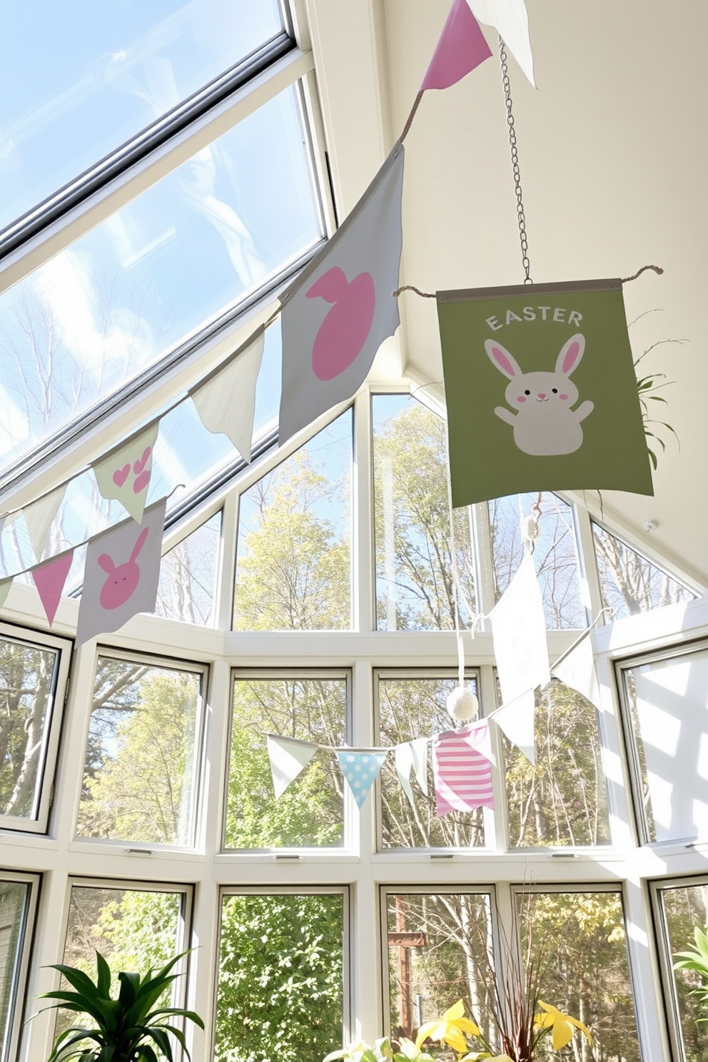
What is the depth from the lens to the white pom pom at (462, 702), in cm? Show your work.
Edge pixels: (461, 685), (461, 724)
True size across the view ≈ 18.4 cm
Size in the image = 724 − 685 = 39 px
Focal length ≈ 900 px
Distance = focal length × true size / size in the image = 900 × 18.4 / 39 = 424.6 cm
